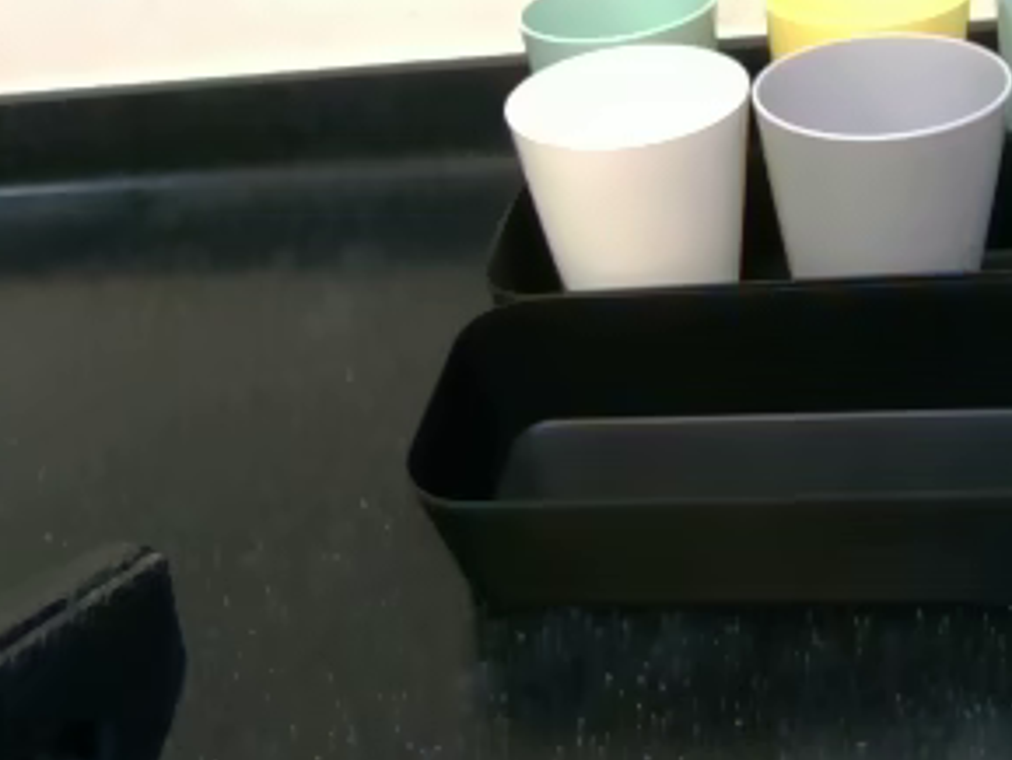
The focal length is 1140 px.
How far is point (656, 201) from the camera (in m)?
0.341
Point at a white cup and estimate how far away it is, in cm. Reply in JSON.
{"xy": [880, 103], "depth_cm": 36.2}
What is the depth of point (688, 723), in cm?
26.0
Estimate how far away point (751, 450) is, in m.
0.334
